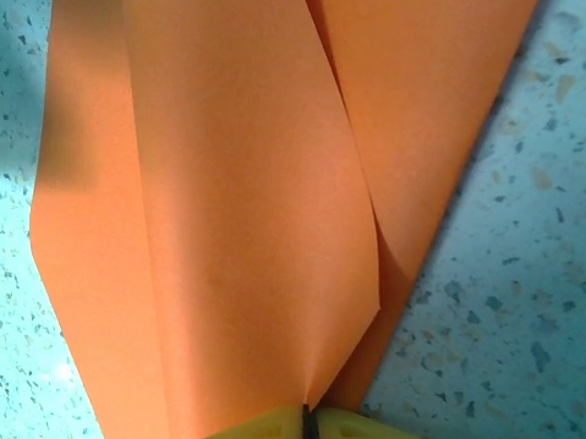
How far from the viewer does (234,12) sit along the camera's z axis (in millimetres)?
78

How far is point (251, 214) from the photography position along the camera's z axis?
0.083 m

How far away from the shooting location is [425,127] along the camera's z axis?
6.9cm

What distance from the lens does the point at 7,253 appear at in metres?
0.140

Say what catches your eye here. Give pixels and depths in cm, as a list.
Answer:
- paper [242,174]: 8.2 cm

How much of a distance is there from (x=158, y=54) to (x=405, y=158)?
0.151ft

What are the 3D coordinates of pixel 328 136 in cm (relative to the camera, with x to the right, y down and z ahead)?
(0.6, -1.3, 7.6)

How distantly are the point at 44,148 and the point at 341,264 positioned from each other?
8.5 centimetres

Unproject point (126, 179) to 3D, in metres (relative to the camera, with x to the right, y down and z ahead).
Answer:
(-0.036, -0.009, 0.105)

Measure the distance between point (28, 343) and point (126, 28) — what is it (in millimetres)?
103

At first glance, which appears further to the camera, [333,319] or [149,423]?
[149,423]

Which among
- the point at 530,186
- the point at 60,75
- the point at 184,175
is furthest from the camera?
the point at 60,75

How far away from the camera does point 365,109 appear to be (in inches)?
2.85

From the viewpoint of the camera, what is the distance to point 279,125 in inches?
3.09

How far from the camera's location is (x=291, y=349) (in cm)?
8.5

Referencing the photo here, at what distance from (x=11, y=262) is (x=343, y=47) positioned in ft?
0.387

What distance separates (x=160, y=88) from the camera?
86 millimetres

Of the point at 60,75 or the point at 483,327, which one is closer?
the point at 483,327
